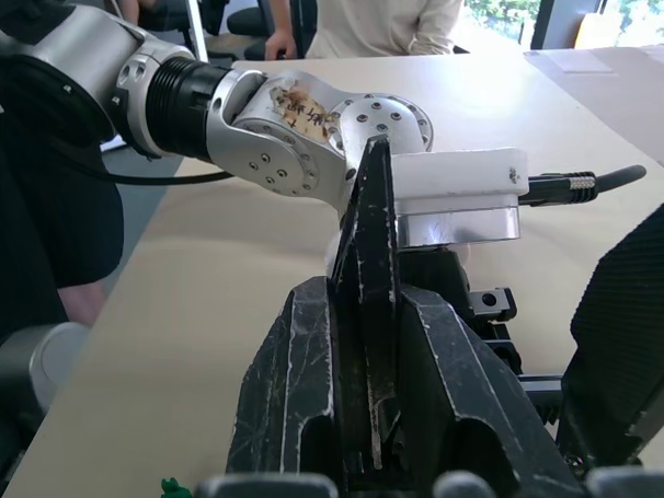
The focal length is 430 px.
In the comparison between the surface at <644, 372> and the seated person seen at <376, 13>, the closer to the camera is the surface at <644, 372>.
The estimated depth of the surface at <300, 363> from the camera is 63 mm.
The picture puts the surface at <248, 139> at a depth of 220 mm.
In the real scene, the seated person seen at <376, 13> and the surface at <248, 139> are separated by 942 mm, point to point.
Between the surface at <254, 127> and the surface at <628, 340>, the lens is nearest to the surface at <628, 340>.
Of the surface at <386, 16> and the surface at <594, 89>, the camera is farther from the surface at <386, 16>.
